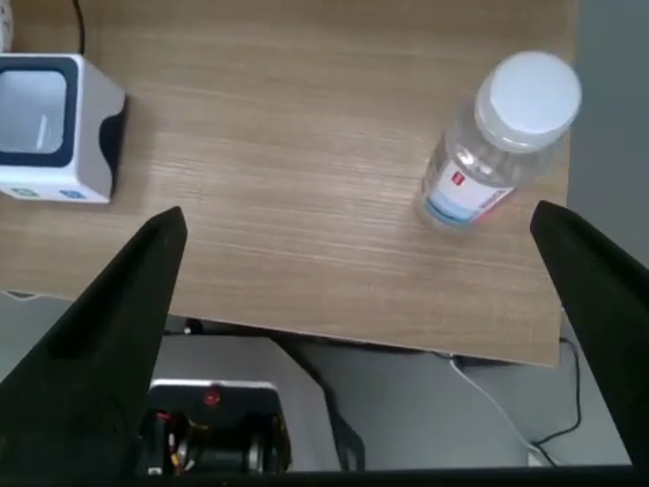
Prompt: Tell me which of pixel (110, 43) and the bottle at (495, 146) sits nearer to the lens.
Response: bottle at (495, 146)

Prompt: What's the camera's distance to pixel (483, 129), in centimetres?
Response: 20.0

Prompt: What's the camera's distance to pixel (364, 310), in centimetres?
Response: 36.9

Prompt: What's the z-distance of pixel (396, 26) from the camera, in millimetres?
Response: 413

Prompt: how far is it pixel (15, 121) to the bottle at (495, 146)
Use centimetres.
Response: 37.7

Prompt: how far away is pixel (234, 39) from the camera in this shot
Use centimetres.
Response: 42.6

